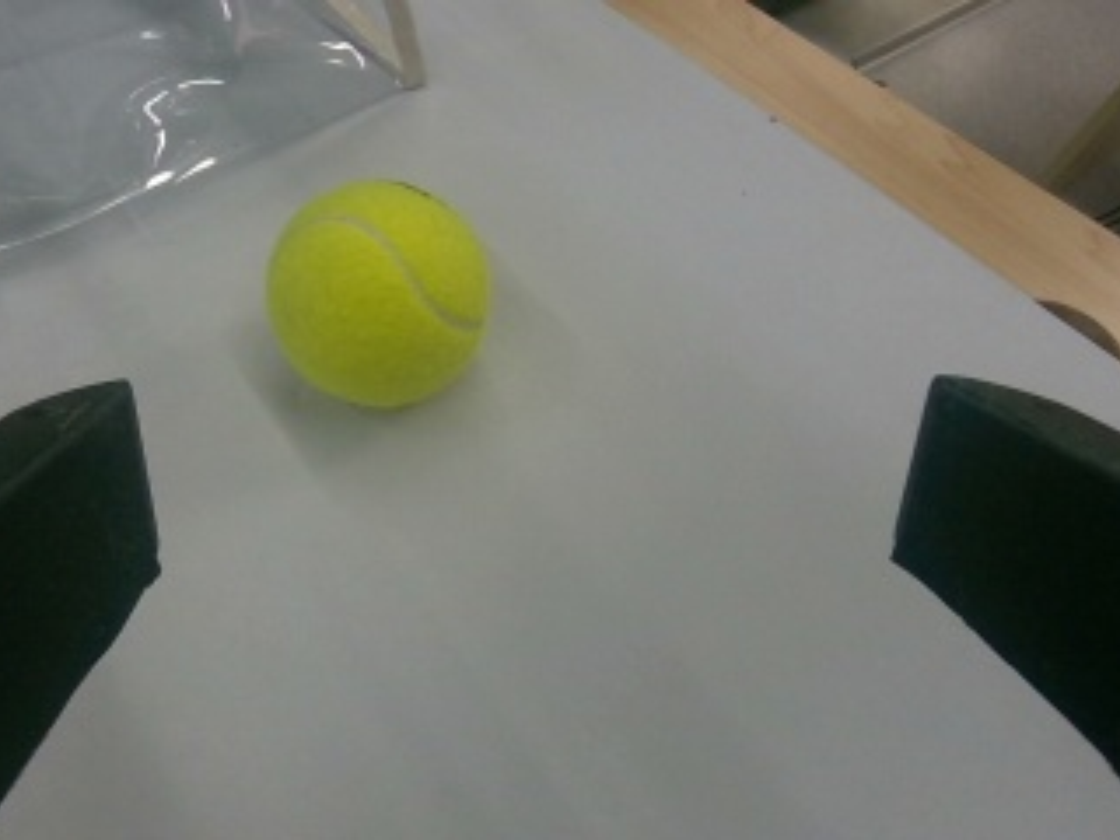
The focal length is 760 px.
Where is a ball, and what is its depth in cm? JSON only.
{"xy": [379, 295], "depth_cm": 20.3}
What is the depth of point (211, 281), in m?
0.272
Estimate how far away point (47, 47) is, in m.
0.335
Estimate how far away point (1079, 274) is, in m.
0.332
